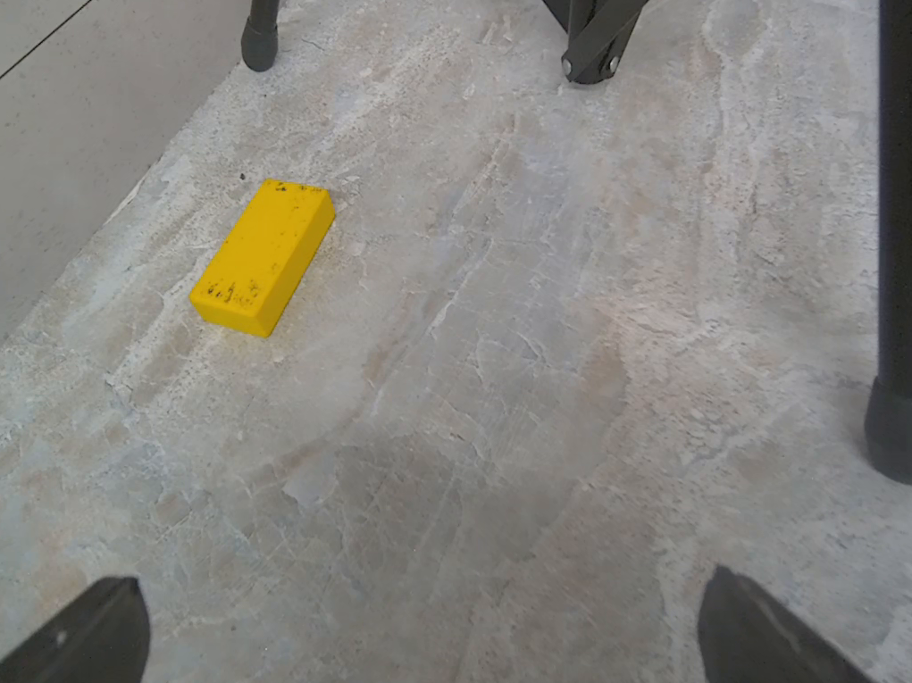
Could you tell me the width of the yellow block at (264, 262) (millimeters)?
33 mm wide.
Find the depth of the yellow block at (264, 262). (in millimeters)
The depth is 225 mm.
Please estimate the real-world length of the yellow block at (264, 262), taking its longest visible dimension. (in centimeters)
Approximately 6.2 cm.
